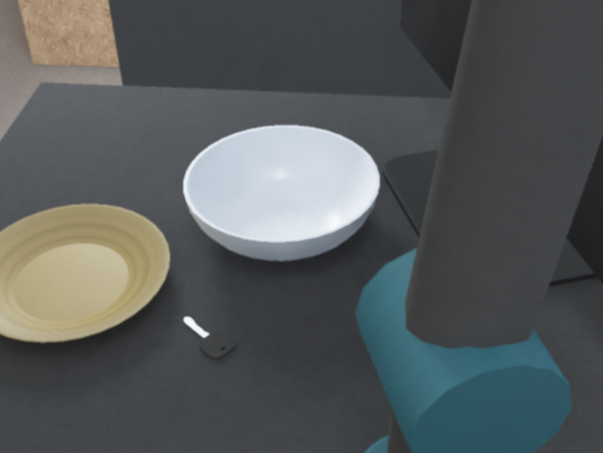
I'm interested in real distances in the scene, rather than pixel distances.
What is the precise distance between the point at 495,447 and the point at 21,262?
51.1cm

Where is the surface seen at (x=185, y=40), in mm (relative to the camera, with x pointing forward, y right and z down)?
(1385, -186, -299)

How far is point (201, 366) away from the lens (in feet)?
2.360

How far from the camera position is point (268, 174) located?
0.901 meters

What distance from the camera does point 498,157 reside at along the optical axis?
1.248ft

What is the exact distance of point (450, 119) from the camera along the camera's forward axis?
0.402m

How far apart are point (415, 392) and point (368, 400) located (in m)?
0.245

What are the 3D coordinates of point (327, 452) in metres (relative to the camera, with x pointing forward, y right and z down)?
(0.653, 0.019, 0.170)

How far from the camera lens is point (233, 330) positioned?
0.751 metres

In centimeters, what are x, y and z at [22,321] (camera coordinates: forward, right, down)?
(75.0, -24.6, 8.4)

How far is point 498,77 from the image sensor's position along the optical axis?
0.363 metres

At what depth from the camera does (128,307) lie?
753 mm

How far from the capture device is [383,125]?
99.8 centimetres

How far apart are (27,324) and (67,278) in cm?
7.0

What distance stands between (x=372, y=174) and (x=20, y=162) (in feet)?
1.324

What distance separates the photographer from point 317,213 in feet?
2.851
